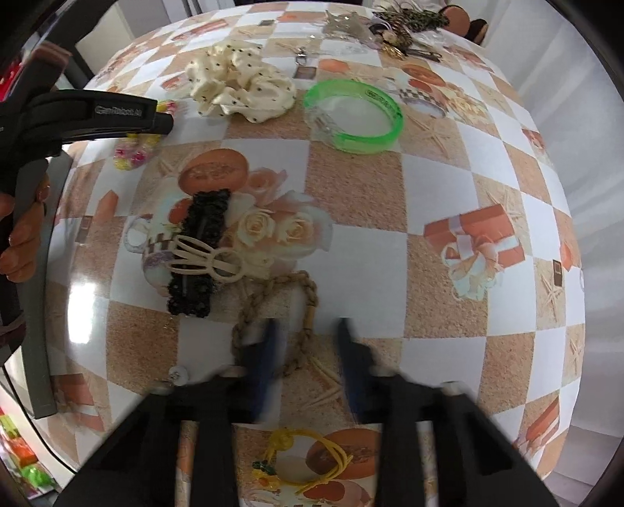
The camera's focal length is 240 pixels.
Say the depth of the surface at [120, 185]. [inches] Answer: 5.9
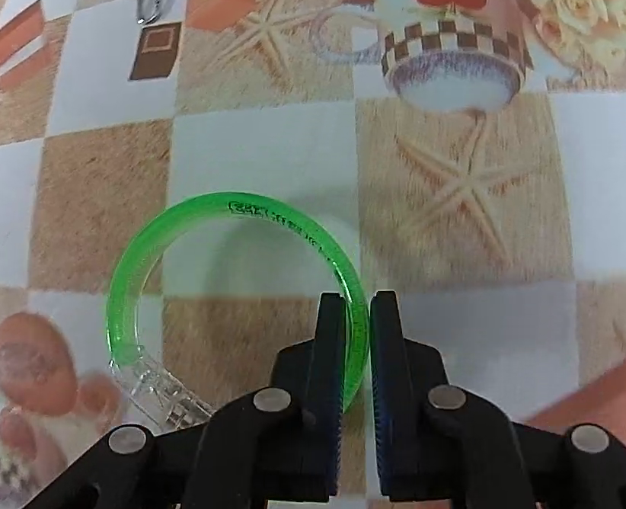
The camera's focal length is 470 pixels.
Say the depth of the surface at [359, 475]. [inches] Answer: 5.3
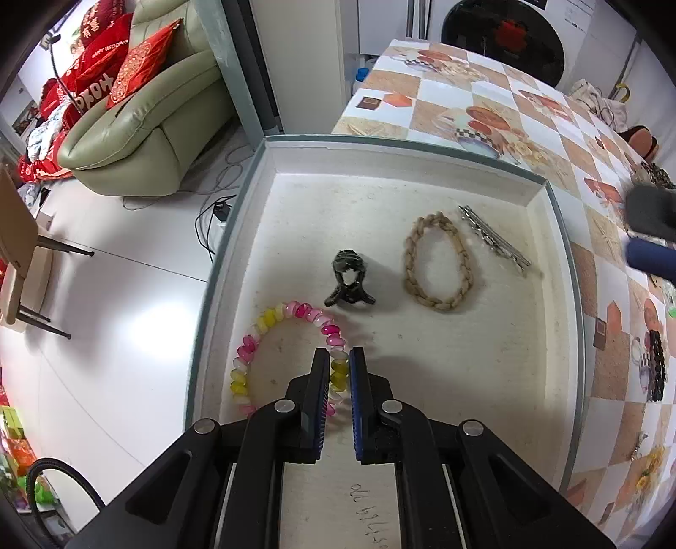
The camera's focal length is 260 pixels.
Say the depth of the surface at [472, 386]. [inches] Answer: 5.0
